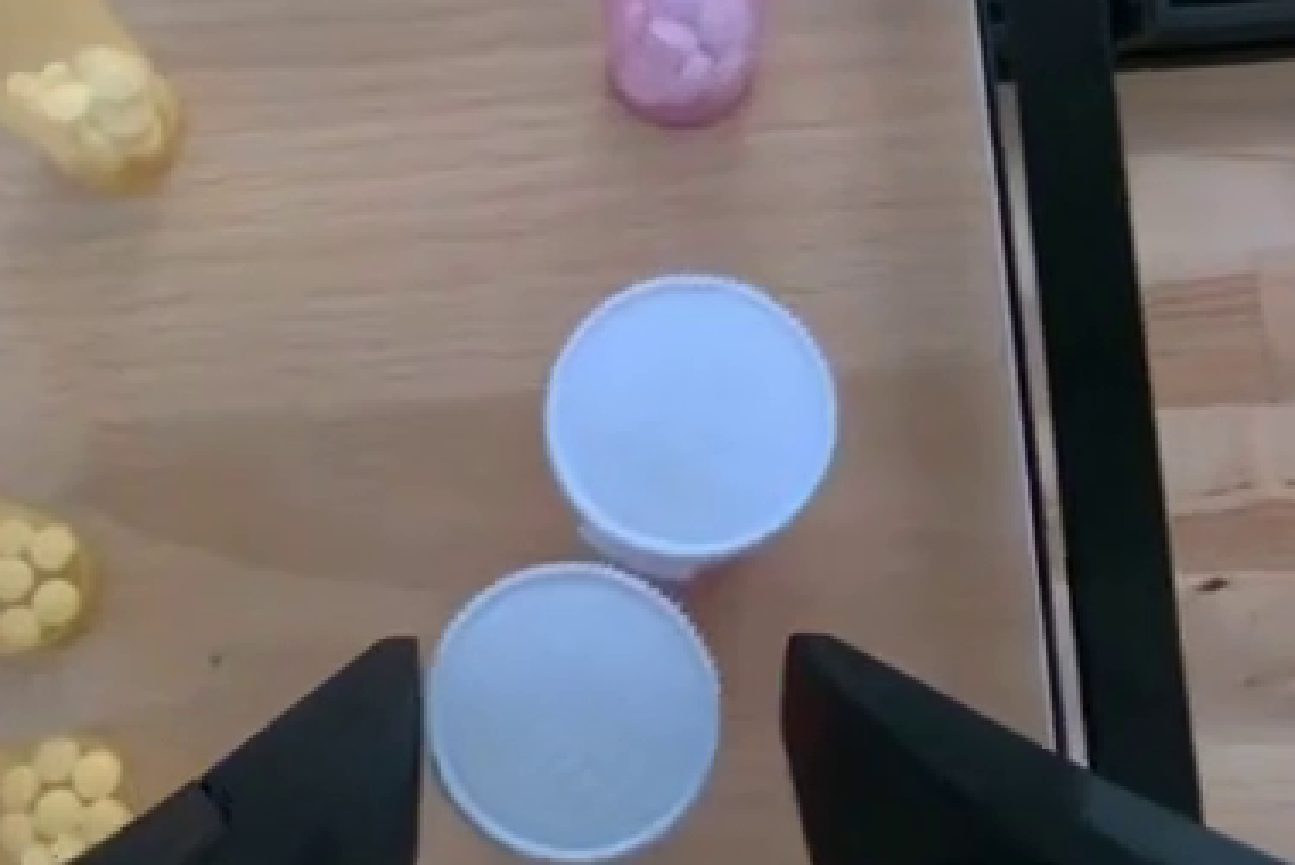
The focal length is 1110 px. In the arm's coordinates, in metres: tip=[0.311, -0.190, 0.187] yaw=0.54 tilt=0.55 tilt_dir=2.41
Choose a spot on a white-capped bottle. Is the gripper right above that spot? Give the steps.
White-capped bottle: at (575, 770)
Going straight down, the gripper lands at: (624, 678)
Offset right in the image ≈ -0.003 m
Offset up in the image ≈ -0.009 m
Image right, in the arm's axes = (cos(yaw), sin(yaw)) = (cos(0.54), sin(0.54)) = (0.858, 0.514)
Image up, in the arm's axes = (-sin(yaw), cos(yaw)) = (-0.514, 0.858)
Move = offset right × image right + offset up × image up = -0.003 × (0.858, 0.514) + (-0.009) × (-0.514, 0.858) = (0.002, -0.009) m
New position = tip + move = (0.311, -0.190) + (0.002, -0.009) = (0.313, -0.199) m
Distance to move = √(0.002² + (-0.009)²) = 0.009 m
Lined up (within 0.02 m)? 0.009 < 0.02, so yes
